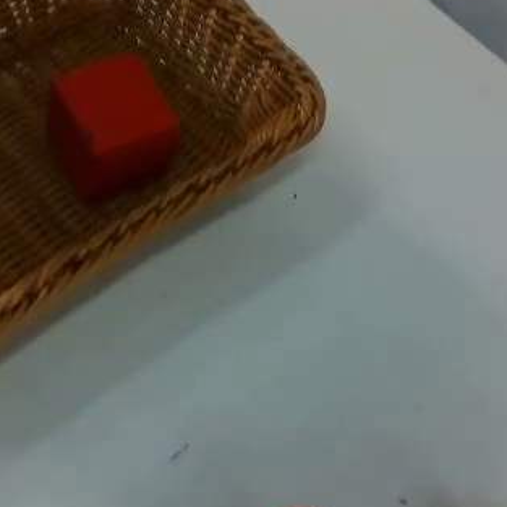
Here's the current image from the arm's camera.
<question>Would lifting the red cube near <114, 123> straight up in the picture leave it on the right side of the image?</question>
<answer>no</answer>
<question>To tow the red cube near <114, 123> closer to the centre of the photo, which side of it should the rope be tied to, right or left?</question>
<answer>right</answer>
